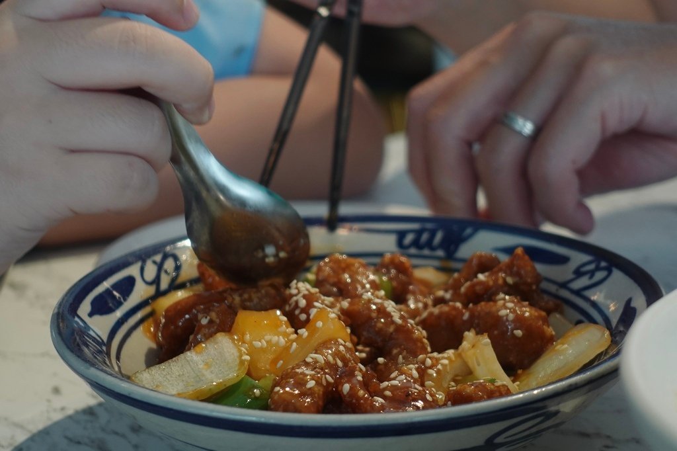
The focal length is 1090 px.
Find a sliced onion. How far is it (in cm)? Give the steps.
Position in the image: (198, 369)
Opposite edges: (133, 381), (244, 354)
Size in the image = sqrt((244 - 133)^2 + (381 - 354)^2) = 114 px
Actual size ≈ 3.8 cm
Depth = focal length * actual size / size in the image = 1090 * 3.8 / 114 = 36.3 cm
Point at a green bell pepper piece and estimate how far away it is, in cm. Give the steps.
Position in the image: (246, 393)
Opposite edges: (209, 401), (271, 389)
Size in the image = sqrt((271 - 209)^2 + (401 - 389)^2) = 63 px
Actual size ≈ 2.1 cm
Depth = focal length * actual size / size in the image = 1090 * 2.1 / 63 = 36.3 cm
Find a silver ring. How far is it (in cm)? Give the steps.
Position in the image: (519, 123)
Opposite edges: (503, 116), (537, 133)
Size in the image = sqrt((537 - 503)^2 + (133 - 116)^2) = 38 px
Actual size ≈ 2.0 cm
Depth = focal length * actual size / size in the image = 1090 * 2.0 / 38 = 57.4 cm
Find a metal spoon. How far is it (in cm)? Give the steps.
Position in the image: (233, 215)
Opposite edges: (160, 103), (289, 280)
Size in the image = sqrt((289 - 160)^2 + (280 - 103)^2) = 219 px
Actual size ≈ 8.6 cm
Depth = focal length * actual size / size in the image = 1090 * 8.6 / 219 = 42.8 cm
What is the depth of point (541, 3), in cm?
75.3
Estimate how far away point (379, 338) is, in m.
0.398
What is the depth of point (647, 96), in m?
0.515
